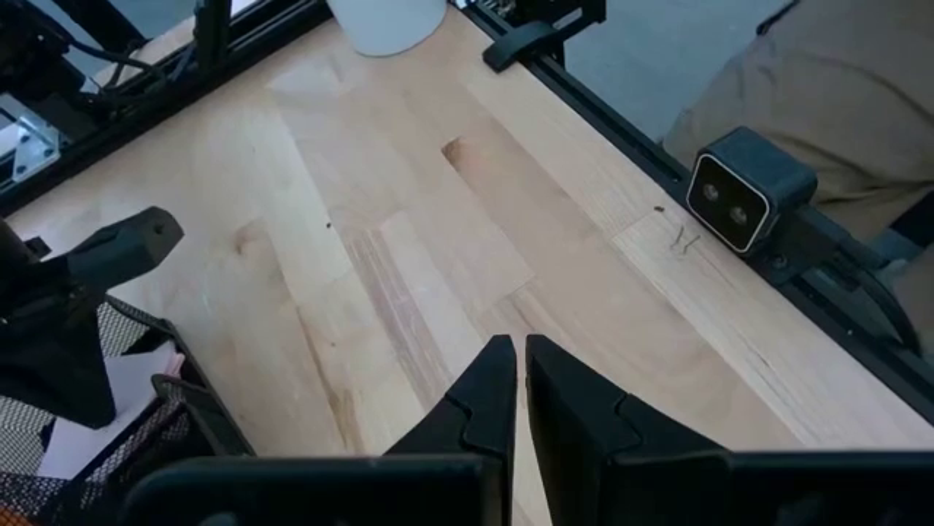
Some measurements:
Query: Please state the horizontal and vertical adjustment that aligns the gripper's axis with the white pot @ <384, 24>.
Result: The sideways and vertical offset from the gripper's axis to the white pot @ <384, 24> is 8.3 cm to the left and 11.3 cm up.
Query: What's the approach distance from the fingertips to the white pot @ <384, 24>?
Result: Roughly 33.9 cm.
